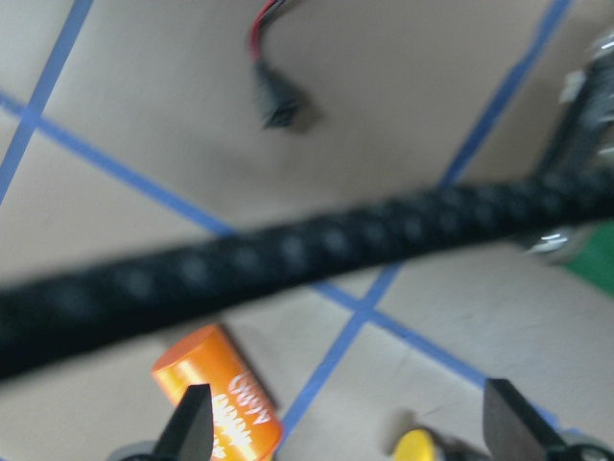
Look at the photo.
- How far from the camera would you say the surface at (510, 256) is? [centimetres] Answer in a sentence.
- It's 26.7 centimeters away.
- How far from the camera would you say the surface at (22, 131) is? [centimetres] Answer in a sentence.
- It's 27.7 centimeters away.
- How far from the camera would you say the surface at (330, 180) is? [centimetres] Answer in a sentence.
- It's 26.5 centimeters away.
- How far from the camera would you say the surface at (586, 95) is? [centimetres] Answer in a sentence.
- It's 24.9 centimeters away.
